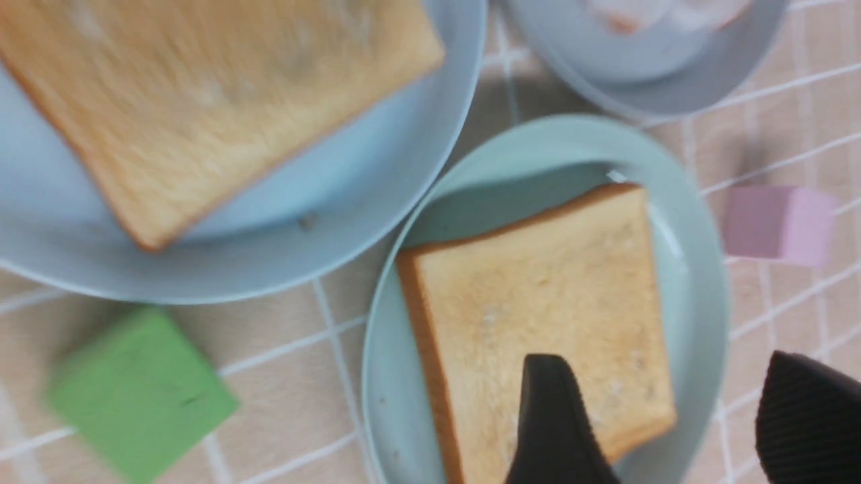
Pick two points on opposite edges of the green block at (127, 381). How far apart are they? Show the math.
Physical size ≈ 3.9 cm
Endpoints: (94, 343), (187, 451)
Size in pixels = √((187 - 94)² + (451 - 343)²) = 143 px
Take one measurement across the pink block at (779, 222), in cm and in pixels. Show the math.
Physical size ≈ 3.6 cm
Endpoints: (774, 260), (785, 187)
Size in pixels = √((785 - 774)² + (260 - 187)²) = 74 px
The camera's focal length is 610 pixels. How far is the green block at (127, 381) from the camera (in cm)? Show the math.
Depth = focal length × physical size / size in pixels = 610 × 3.9 / 143 = 16.6 cm
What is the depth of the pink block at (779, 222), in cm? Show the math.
Depth = focal length × physical size / size in pixels = 610 × 3.6 / 74 = 29.7 cm
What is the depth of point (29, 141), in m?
0.168
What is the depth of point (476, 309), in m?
0.221
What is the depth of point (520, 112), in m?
0.258
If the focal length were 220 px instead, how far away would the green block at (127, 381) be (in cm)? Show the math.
Depth = focal length × physical size / size in pixels = 220 × 3.9 / 143 = 6.0 cm
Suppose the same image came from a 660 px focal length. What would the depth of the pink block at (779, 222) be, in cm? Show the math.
Depth = focal length × physical size / size in pixels = 660 × 3.6 / 74 = 32.1 cm
